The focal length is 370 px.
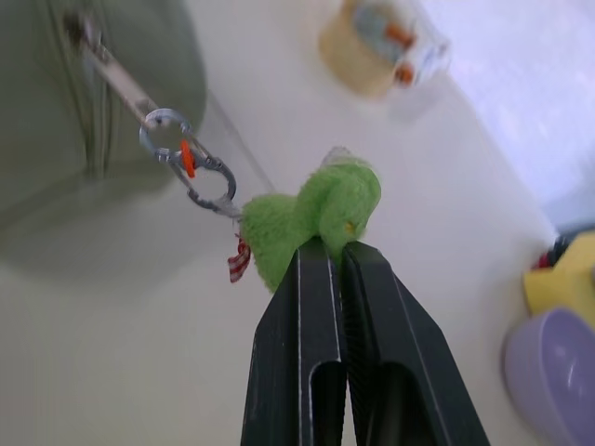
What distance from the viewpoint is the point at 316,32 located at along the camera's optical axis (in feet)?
1.45

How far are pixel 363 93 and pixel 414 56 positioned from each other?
0.07m

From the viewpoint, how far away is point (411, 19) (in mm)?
419

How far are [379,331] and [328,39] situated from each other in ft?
1.34

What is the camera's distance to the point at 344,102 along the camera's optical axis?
1.382 feet

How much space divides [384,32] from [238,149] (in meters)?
0.23

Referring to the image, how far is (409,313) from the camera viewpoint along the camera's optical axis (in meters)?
0.07

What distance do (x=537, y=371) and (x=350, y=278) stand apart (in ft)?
1.19

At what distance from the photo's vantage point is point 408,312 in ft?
0.22

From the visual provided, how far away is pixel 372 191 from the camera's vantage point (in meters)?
0.10

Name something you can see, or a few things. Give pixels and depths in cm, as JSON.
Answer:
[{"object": "green plush keychain", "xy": [310, 223], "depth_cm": 10.0}]

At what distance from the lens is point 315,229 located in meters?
0.10

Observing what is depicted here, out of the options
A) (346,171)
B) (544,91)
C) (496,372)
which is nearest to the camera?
(346,171)

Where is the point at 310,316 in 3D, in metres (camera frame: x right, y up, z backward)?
(0.003, -0.016, -0.064)

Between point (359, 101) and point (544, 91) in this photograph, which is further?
point (544, 91)

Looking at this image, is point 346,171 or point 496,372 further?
point 496,372

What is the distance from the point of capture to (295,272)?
7.5cm

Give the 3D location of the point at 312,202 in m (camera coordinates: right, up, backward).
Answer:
(0.005, 0.005, -0.099)
